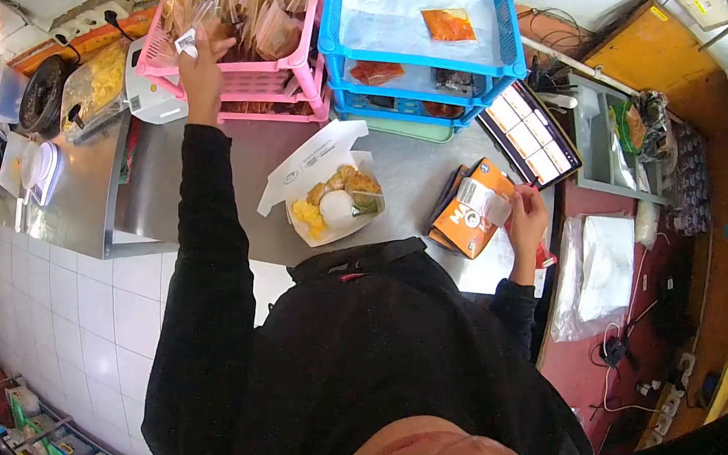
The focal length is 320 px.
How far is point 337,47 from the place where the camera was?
37.9 cm

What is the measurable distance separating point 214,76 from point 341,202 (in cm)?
37.8

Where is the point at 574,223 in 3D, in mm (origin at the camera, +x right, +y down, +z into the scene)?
(515, -4, 642)

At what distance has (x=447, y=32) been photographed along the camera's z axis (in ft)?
1.382

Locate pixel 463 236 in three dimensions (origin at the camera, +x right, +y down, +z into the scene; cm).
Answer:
(19.5, 1.8, 59.2)

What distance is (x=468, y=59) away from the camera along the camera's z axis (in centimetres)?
42.4

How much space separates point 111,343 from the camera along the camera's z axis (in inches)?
57.57

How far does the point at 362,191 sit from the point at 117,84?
72.0 cm

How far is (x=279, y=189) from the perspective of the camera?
2.000ft

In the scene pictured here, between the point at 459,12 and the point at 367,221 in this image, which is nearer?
the point at 459,12

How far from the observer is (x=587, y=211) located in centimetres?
70.8

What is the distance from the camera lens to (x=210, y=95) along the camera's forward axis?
354mm

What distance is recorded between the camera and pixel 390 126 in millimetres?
694

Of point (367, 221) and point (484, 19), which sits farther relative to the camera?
point (367, 221)

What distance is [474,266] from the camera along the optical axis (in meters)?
0.720

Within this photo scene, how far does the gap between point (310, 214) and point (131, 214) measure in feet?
1.728

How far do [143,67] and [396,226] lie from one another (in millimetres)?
606

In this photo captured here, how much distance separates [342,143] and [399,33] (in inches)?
10.60

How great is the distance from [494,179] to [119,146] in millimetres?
921

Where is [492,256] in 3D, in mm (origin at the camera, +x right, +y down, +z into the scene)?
(321, 72, 732)
